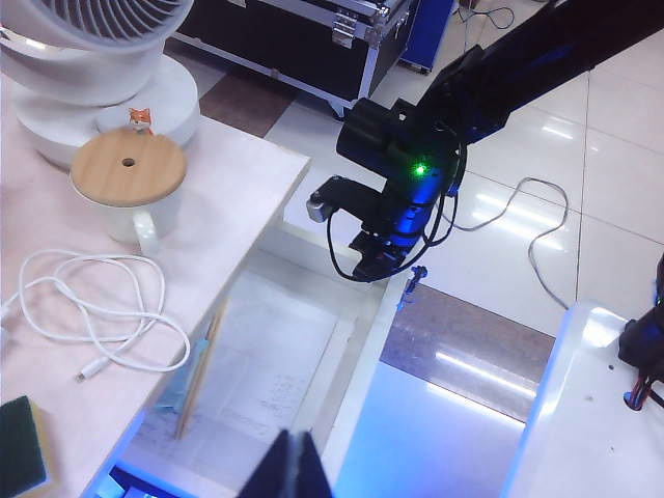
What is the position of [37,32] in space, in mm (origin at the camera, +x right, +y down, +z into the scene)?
(-262, -188, 407)

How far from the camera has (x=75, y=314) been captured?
0.444m

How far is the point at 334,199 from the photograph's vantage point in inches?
20.81

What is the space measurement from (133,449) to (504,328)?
1.168 meters

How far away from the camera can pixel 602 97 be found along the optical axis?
2.358 meters

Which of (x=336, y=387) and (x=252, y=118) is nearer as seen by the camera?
(x=336, y=387)

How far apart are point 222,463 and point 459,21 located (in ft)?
8.961

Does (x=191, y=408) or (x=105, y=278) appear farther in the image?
(x=191, y=408)

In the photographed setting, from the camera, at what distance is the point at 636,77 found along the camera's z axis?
8.422 feet

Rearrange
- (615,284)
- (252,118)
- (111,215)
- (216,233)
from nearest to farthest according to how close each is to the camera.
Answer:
(111,215), (216,233), (615,284), (252,118)

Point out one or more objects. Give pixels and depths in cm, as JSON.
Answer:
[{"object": "mug", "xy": [131, 183], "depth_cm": 44.9}, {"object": "open drawer", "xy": [279, 362], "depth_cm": 62.6}, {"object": "sponge", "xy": [18, 446], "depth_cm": 34.4}]

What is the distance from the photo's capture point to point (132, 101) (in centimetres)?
56.5

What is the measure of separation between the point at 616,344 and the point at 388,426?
0.764 meters

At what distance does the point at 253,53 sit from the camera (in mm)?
1833

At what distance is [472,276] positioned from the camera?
1522 mm

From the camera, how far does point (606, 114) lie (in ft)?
7.429

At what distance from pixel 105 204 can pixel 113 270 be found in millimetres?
78

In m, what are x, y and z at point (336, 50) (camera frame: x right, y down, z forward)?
(-0.015, -0.721, 1.702)
